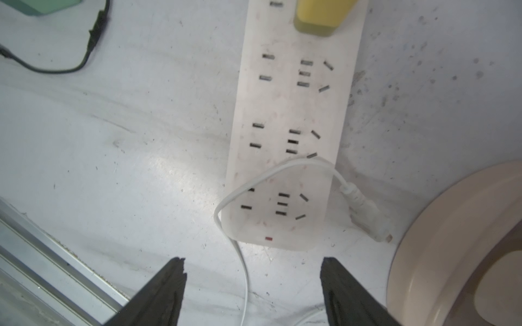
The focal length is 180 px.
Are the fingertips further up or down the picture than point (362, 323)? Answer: The fingertips are further up in the picture.
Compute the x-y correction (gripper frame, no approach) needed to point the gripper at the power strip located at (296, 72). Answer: Move 26mm right and 83mm up.
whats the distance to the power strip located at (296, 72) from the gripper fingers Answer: 114mm from the fingertips.
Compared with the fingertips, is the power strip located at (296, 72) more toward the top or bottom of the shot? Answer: The power strip located at (296, 72) is nearer the top of the shot than the fingertips.
